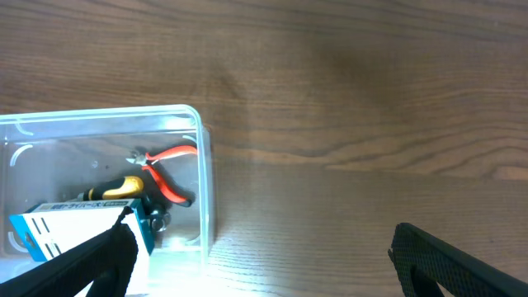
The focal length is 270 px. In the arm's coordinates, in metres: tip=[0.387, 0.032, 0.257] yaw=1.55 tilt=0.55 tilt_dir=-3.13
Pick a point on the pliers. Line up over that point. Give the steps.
Pliers: at (142, 159)
Where the gripper would land: (266, 197)
Error right in the image ≈ -0.171 m
Error up in the image ≈ 0.050 m
Image right, in the arm's axes = (cos(yaw), sin(yaw)) = (cos(1.55), sin(1.55)) = (0.021, 1.000)
Image up, in the arm's axes = (-sin(yaw), cos(yaw)) = (-1.000, 0.021)
Move = error right × image right + error up × image up = -0.171 × (0.021, 1.000) + 0.050 × (-1.000, 0.021) = (-0.054, -0.170) m
Target = tip + move = (0.387, 0.032) + (-0.054, -0.170) = (0.333, -0.138) m
Distance to move = √((-0.054)² + (-0.170)²) = 0.178 m
Lined up already (within 0.02 m)? 0.178 ≥ 0.02, so no
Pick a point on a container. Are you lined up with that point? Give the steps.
Container: at (67, 148)
Where the gripper would land: (266, 197)
Error right in the image ≈ -0.281 m
Error up in the image ≈ 0.066 m
Image right, in the arm's axes = (cos(yaw), sin(yaw)) = (cos(1.55), sin(1.55)) = (0.021, 1.000)
Image up, in the arm's axes = (-sin(yaw), cos(yaw)) = (-1.000, 0.021)
Move = error right × image right + error up × image up = -0.281 × (0.021, 1.000) + 0.066 × (-1.000, 0.021) = (-0.072, -0.280) m
Target = tip + move = (0.387, 0.032) + (-0.072, -0.280) = (0.315, -0.248) m
Distance to move = √((-0.072)² + (-0.280)²) = 0.289 m
Lined up (within 0.02 m)? 0.289 ≥ 0.02, so no
